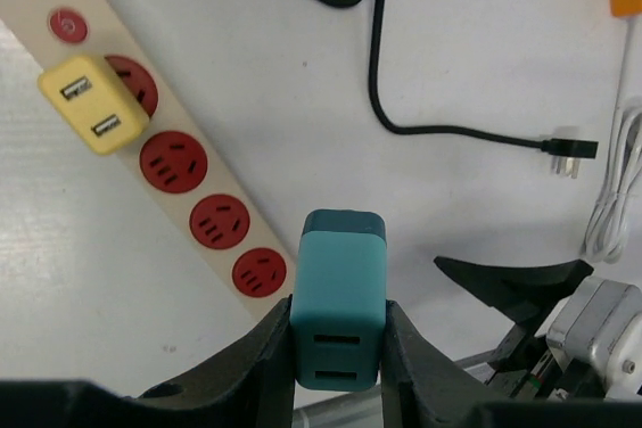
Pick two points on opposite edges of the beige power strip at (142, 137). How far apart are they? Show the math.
Physical size ≈ 4.4 cm
Opposite edges: (119, 157), (180, 106)
Size in the image = √((180 - 119)² + (157 - 106)²) = 80 px
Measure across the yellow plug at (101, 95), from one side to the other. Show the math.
Physical size ≈ 3.0 cm
Opposite edges: (67, 122), (121, 81)
Size in the image = √((121 - 67)² + (122 - 81)²) = 68 px
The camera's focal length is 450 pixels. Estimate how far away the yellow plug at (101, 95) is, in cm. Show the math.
Depth = focal length × physical size / size in the image = 450 × 3.0 / 68 = 19.9 cm
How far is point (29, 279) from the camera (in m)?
0.27
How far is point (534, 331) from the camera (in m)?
0.29
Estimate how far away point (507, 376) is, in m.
0.27
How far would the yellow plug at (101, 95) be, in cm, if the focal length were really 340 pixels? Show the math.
Depth = focal length × physical size / size in the image = 340 × 3.0 / 68 = 15.0 cm
